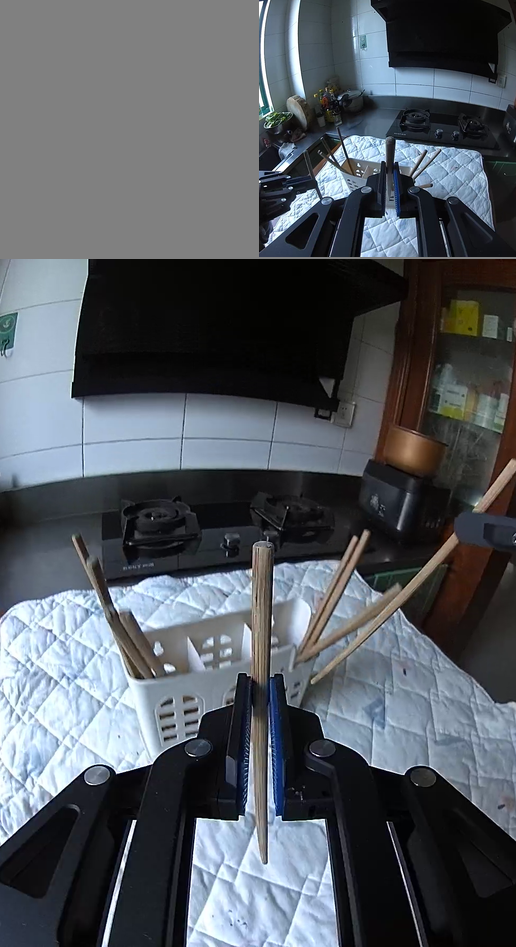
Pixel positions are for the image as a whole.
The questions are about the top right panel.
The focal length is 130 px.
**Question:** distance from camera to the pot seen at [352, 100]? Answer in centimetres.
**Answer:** about 103.3 cm

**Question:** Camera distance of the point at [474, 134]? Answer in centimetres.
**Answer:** about 70.5 cm

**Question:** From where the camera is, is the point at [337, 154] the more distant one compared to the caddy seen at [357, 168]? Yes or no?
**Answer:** yes

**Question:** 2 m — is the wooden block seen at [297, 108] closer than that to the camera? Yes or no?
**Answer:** yes

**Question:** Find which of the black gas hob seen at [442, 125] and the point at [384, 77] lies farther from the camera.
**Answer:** the point at [384, 77]

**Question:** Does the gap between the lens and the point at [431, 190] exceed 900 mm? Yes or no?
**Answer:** no

